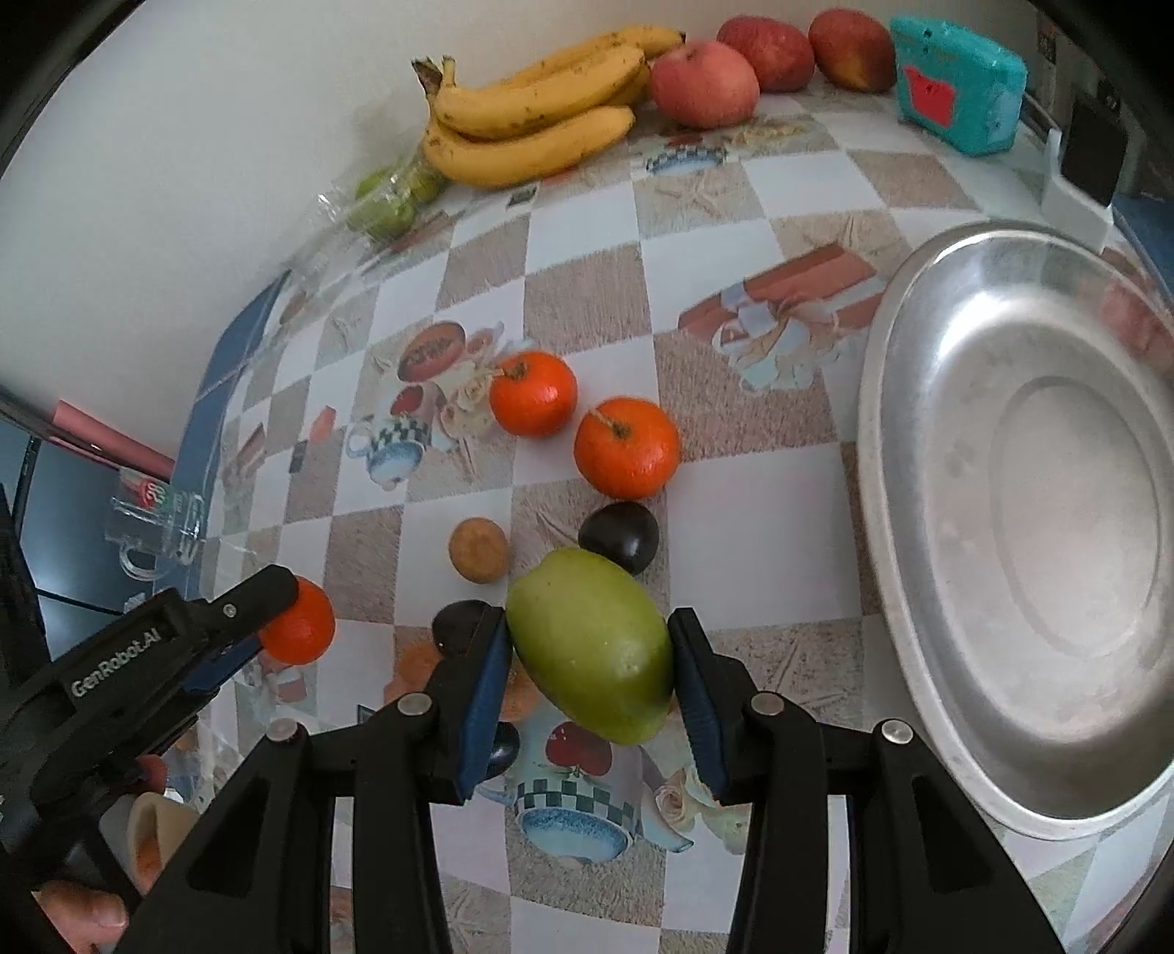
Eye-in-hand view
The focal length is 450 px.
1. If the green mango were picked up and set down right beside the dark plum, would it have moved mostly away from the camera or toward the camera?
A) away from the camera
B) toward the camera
A)
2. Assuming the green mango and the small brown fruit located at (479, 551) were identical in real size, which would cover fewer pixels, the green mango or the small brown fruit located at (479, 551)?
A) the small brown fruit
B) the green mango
A)
